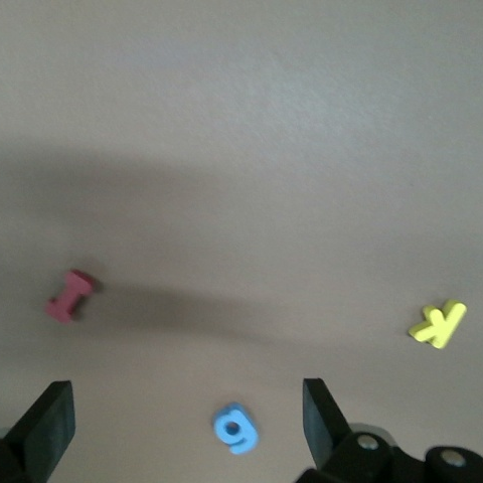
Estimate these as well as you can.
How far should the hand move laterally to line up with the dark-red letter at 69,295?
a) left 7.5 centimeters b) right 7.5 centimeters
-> a
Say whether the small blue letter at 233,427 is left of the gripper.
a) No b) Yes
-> a
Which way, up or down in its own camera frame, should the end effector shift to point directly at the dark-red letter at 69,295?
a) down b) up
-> b
